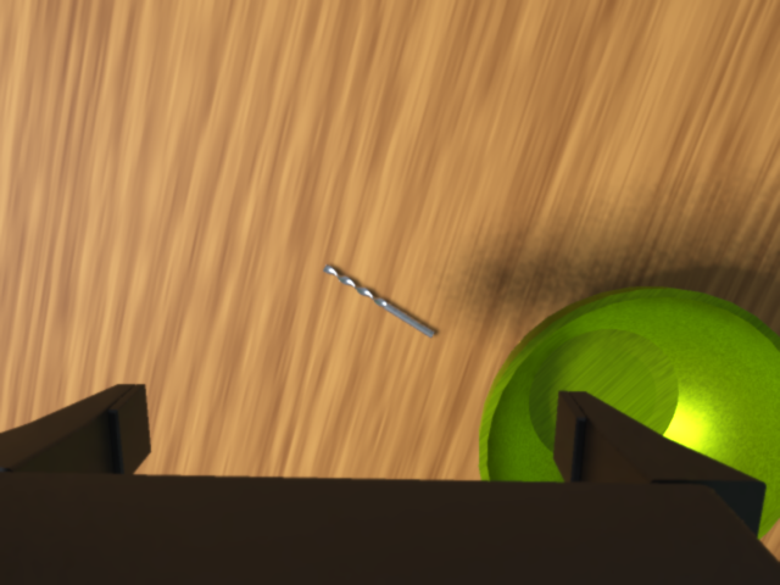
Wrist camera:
what correction lines the end effector up with the drill bit near (382, 302)? horizontal and vertical
Report lengths in centimetres. Number only. Positive means right and down.
=> (+0.4, -0.1)
Does the extended centerline of the gripper come within 5 cm of the spot at (423, 258)?
=> Yes
In 3D, how far are the fingertips from the bowl near (646, 375)? Report lengths in centimetres. Number only.
=> 15.9
Move the end effector until it points at the spot at (578, 180) — how far in each direction, sideways and vertical? Report lengths in centimetres. Number only. Use signs: + is right and down.
=> (+8.1, -5.0)
